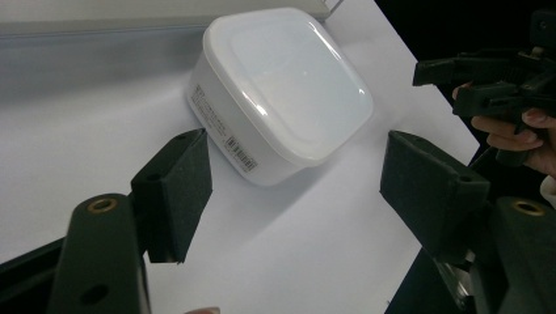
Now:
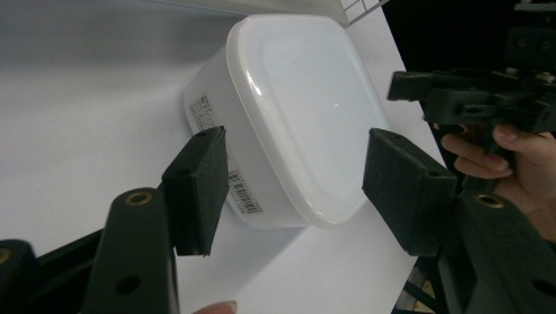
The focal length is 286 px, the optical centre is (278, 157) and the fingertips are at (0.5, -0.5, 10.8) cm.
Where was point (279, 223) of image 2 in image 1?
[281, 172]
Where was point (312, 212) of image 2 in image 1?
[302, 159]
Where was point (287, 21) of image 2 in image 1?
[250, 17]
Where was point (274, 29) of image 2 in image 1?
[239, 25]
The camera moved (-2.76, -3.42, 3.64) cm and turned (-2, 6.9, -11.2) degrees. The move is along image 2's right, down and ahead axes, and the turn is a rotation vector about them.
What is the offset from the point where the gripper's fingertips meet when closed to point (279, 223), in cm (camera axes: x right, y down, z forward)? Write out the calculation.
Same point in image 1: (281, 172)
Lens distortion: small
With the camera's turn undone = (281, 172) rotated by (2, -6.9, 11.2) degrees = (245, 159)
Parallax in y = 159 − 223 = -64 px
Pixels from centre = 159 − 157 = 2 px
Depth = (focal length × move down − pixels from centre × move ahead) ÷ parallax = (286 × (-3.42) − 2 × 3.64) ÷ (-64) = (-978.12 − 7.28) ÷ (-64) = -985.4 ÷ (-64) = 15.4 cm
Right of the camera = (x − centre x) × depth ÷ focal length = (279 − 278) × 15.4 ÷ 286 = 0.1 cm
Down from the camera = (y − centre y) × depth ÷ focal length = (223 − 157) × 15.4 ÷ 286 = 3.6 cm
Offset = (right, down, depth) − fingertips = (0.1, 3.6, 15.4) − (0.5, -0.5, 10.8) = (-0.4, 4.1, 4.6) cm
Is that point where the fingertips would close? no
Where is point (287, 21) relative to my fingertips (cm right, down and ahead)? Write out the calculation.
Same point in image 1: (250, 17)
Lens distortion: small
With the camera's turn undone = (250, 17) rotated by (2, -6.9, 11.2) degrees = (244, -4)
Parallax in x = 244 − 287 = -43 px
Pixels from centre = 244 − 278 = -34 px
Depth = (focal length × move right − pixels from centre × move ahead) ÷ parallax = (286 × (-2.76) − (-34) × 3.64) ÷ (-43) = (-789.36 − (-123.76)) ÷ (-43) = -665.6 ÷ (-43) = 15.5 cm
Right of the camera = (x − centre x) × depth ÷ focal length = (287 − 278) × 15.5 ÷ 286 = 0.5 cm
Down from the camera = (y − centre y) × depth ÷ focal length = (21 − 157) × 15.5 ÷ 286 = -7.4 cm
Offset = (right, down, depth) − fingertips = (0.5, -7.4, 15.5) − (0.5, -0.5, 10.8) = (0.0, -6.9, 4.7) cm
Is that point where the fingertips would close? no
